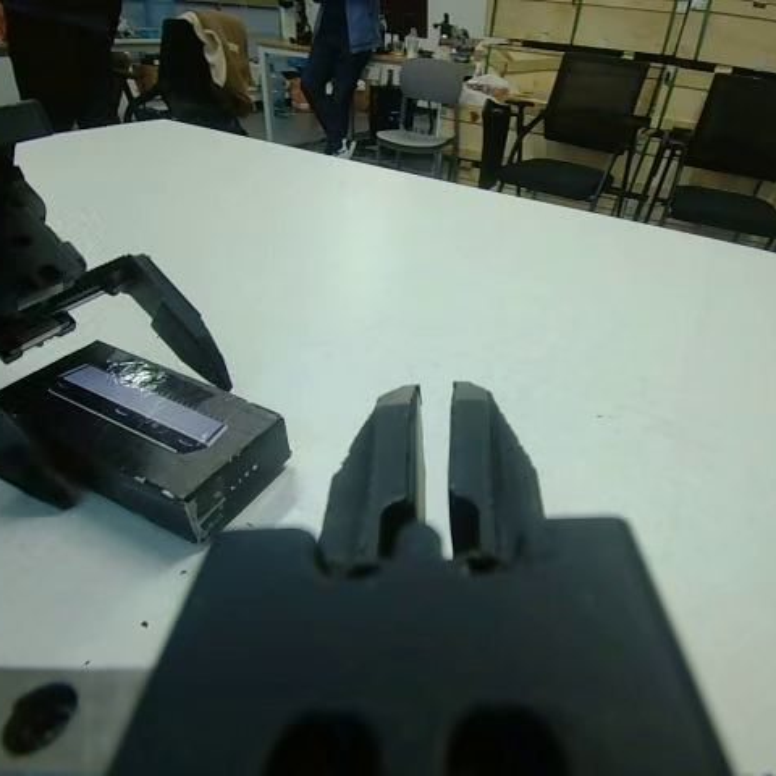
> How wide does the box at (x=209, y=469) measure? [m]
0.063 m
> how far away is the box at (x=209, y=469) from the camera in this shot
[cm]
18.3 cm
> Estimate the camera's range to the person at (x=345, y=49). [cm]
311.4 cm
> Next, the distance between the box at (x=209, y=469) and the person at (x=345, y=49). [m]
3.826 m
